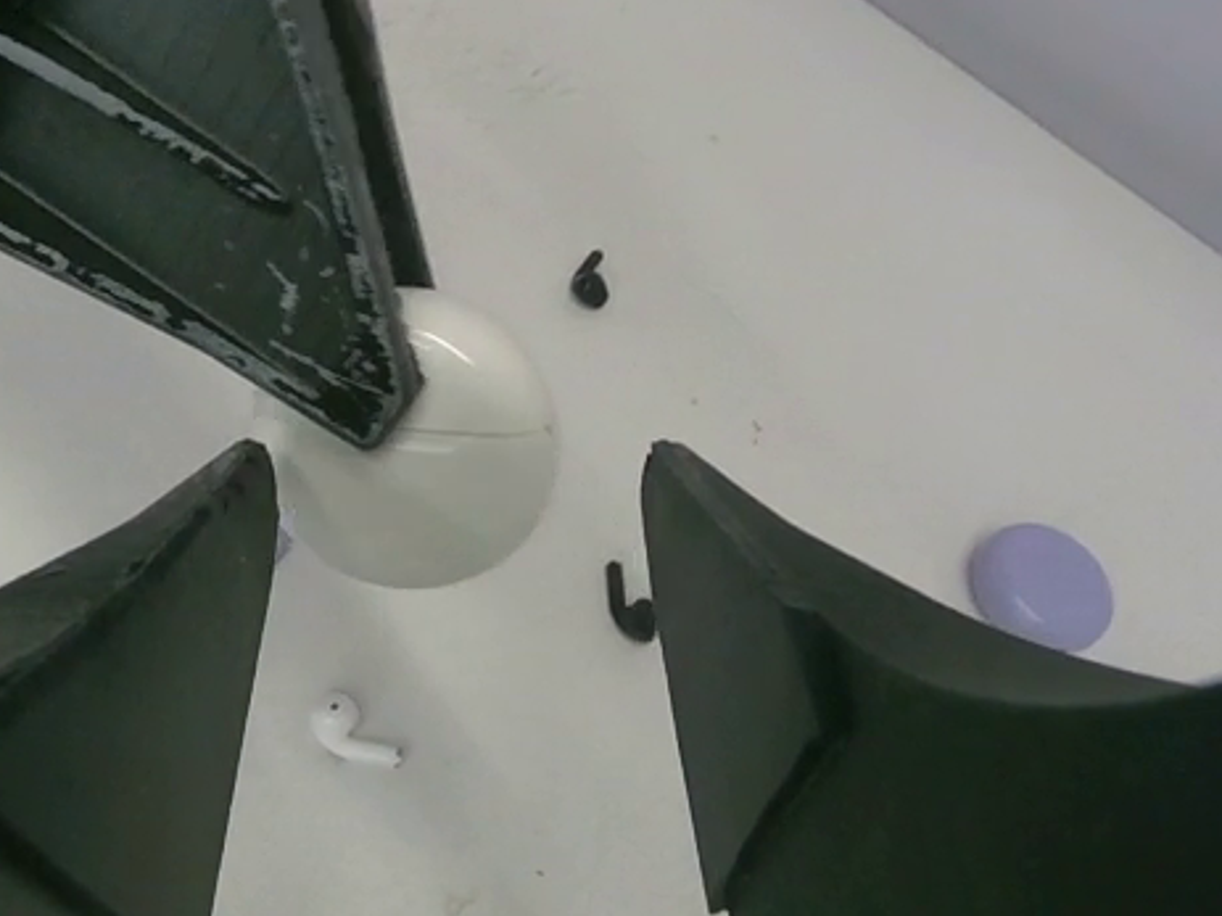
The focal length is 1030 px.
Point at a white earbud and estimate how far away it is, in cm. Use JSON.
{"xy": [336, 716], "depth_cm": 33.3}
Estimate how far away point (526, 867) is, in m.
0.315
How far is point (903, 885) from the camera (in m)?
0.065
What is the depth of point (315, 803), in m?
0.319
